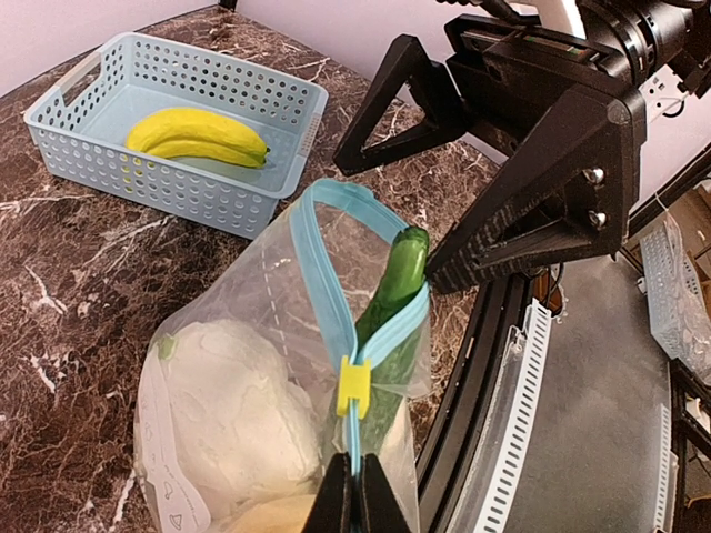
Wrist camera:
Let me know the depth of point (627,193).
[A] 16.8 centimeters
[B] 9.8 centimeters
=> B
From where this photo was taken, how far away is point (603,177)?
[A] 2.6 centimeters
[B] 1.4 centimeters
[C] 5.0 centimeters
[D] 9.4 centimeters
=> D
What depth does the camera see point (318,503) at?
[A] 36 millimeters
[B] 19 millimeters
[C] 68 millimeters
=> C
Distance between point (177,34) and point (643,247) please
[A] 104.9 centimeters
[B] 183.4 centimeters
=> A
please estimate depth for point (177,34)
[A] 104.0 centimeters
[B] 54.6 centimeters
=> B
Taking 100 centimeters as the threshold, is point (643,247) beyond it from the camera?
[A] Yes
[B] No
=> B
